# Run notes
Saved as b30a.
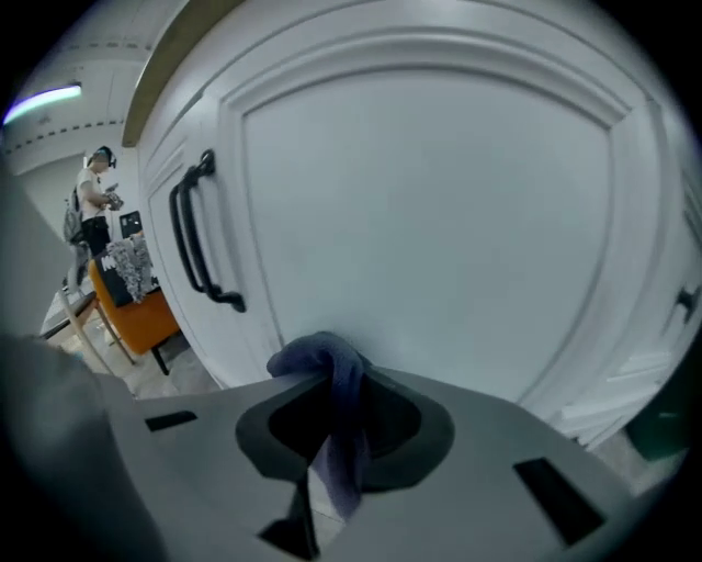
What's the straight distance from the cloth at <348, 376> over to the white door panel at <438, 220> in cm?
roughly 9.3 cm
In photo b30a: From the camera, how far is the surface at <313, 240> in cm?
roughly 7.3 cm
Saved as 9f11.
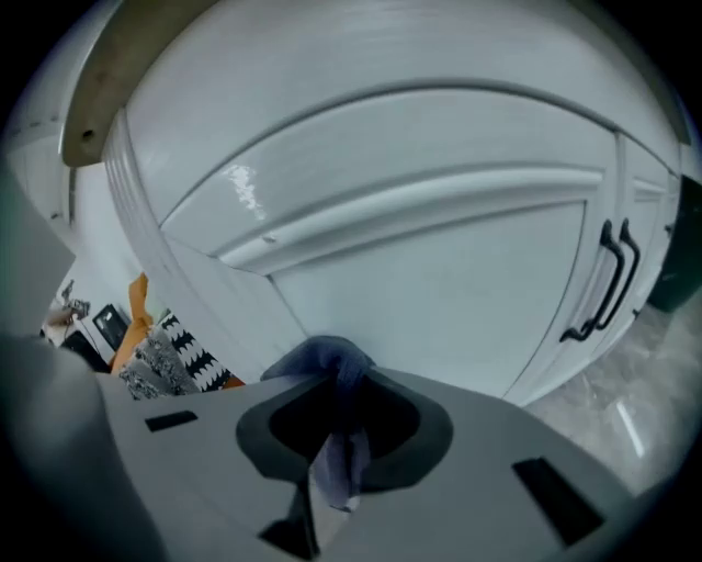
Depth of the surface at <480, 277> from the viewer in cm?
roughly 6.3 cm
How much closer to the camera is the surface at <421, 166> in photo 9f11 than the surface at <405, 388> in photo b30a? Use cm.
3.3 cm
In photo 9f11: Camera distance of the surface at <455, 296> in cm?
roughly 6.9 cm
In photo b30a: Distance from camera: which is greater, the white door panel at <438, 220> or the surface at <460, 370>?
the surface at <460, 370>
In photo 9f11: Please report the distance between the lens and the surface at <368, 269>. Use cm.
roughly 6.5 cm
